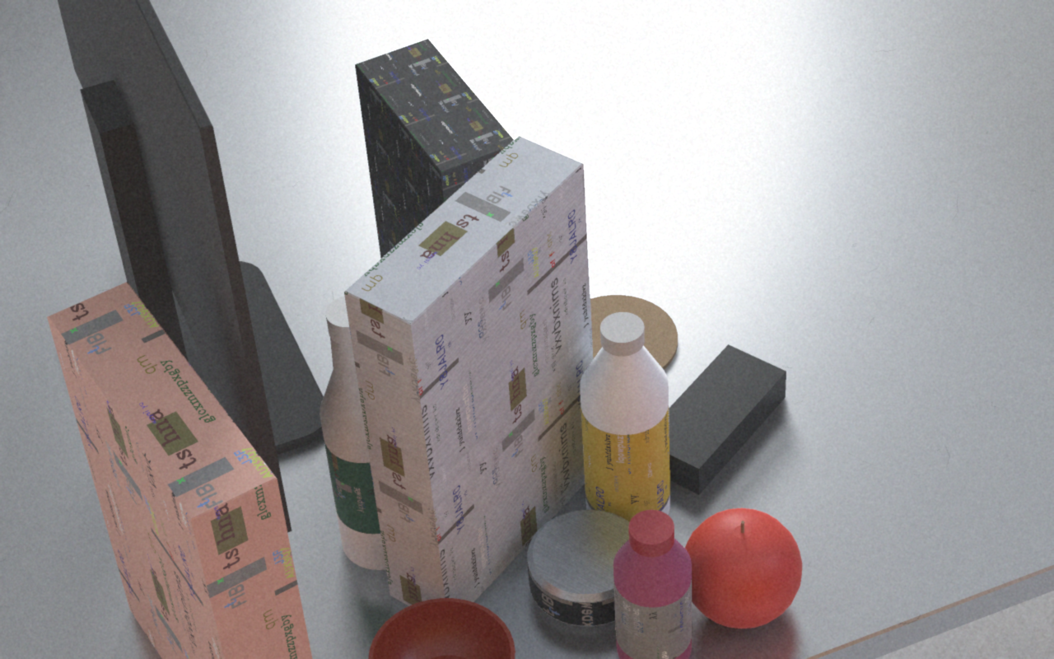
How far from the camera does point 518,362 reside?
4.897 feet

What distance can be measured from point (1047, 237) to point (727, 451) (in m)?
0.365

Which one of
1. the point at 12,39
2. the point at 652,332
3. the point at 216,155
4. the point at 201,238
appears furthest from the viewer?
the point at 12,39

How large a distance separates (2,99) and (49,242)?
0.702ft

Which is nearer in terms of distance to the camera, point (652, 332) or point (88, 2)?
point (88, 2)

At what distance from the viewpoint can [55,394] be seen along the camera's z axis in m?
1.755

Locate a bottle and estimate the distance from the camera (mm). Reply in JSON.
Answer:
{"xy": [625, 423], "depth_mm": 1534}

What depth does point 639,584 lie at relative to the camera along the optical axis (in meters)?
1.466

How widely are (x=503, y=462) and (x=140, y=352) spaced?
0.290 metres

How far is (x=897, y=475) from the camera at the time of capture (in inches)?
64.85

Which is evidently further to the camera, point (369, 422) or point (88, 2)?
point (88, 2)

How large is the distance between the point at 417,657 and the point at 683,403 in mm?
290

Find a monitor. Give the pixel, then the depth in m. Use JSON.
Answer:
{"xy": [186, 226], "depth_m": 1.454}

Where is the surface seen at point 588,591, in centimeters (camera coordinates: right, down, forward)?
(4.3, 18.1, 154.0)

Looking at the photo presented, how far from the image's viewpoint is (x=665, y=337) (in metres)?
1.759

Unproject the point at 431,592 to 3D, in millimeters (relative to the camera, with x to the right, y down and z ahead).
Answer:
(-66, 183, 1549)

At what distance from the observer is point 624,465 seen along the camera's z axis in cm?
156.4

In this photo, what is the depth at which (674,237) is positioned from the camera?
184.8 centimetres

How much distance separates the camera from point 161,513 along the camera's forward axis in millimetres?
1331
